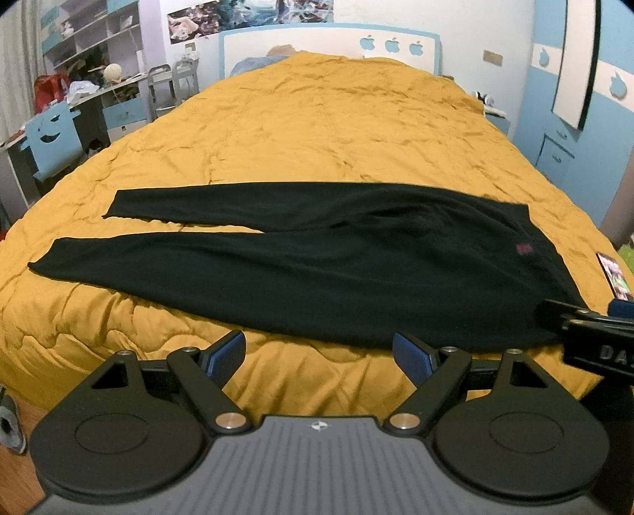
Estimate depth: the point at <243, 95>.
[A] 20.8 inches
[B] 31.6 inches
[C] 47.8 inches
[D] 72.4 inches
C
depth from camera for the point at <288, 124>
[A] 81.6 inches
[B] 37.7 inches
B
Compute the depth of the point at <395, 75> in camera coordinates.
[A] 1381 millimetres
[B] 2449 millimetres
A
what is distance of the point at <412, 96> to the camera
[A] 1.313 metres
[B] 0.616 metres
A
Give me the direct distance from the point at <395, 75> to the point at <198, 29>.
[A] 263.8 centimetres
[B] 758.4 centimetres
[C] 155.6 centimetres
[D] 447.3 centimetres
C
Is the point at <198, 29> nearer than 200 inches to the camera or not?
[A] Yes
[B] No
A
